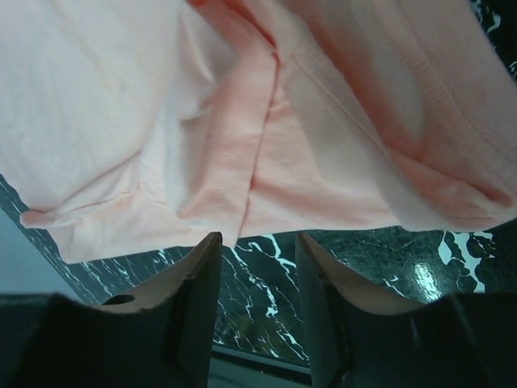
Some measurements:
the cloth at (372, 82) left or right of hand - right
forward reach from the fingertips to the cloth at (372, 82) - 0.053 m
